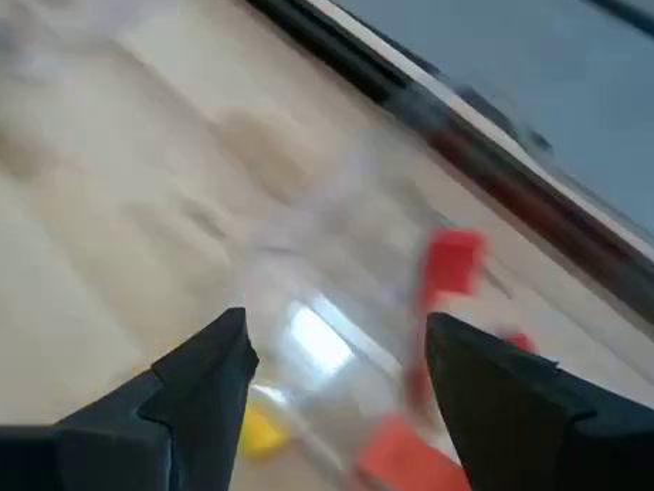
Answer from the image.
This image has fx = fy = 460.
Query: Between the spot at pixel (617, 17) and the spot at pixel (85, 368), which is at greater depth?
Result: The farther one is the spot at pixel (617, 17).
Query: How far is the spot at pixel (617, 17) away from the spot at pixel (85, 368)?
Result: It's about 17.9 inches.
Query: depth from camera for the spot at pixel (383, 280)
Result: Maybe 11.1 inches.
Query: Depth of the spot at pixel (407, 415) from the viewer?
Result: Roughly 10.1 inches.
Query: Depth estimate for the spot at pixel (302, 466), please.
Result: About 9.7 inches.
